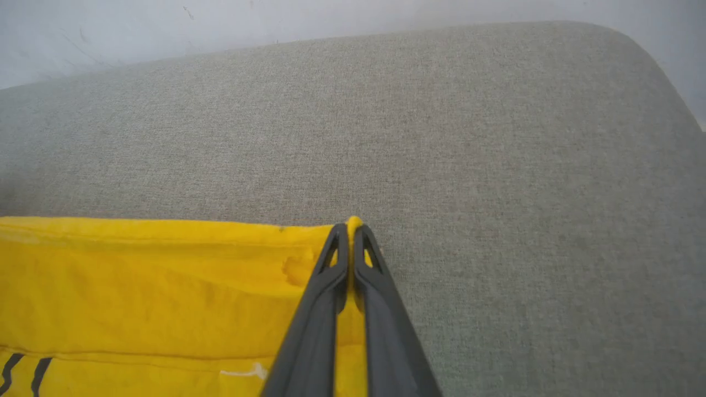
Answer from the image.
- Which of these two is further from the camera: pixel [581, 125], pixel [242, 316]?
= pixel [581, 125]
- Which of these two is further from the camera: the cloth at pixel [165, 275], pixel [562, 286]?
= cloth at pixel [165, 275]
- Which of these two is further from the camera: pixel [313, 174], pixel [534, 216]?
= pixel [313, 174]
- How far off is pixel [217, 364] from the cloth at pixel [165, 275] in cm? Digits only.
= 6.9
